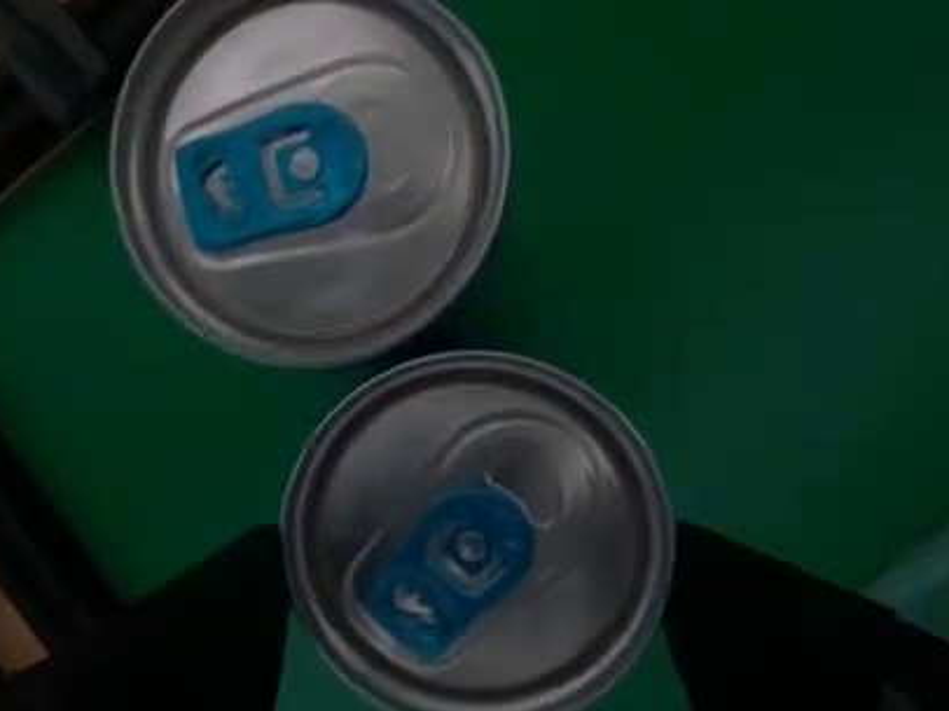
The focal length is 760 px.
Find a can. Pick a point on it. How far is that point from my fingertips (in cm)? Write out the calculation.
Where the fingertips would meet: pixel (466, 560), depth ~ 11.0 cm
Can: pixel (480, 534), depth ~ 9.8 cm
Ahead = object depth - fingertip depth = 9.8 - 11.0 = -1.2 cm
Right of the fingertips ~ 0.1 cm
Down from the fingertips ~ -0.5 cm
Distance = sqrt(ahead**2 + right**2 + down**2) = sqrt((-1.2)**2 + 0.1**2 + (-0.5)**2) = 1.3 cm
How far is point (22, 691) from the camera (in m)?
0.06
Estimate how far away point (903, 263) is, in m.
0.21
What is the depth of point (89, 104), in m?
0.22
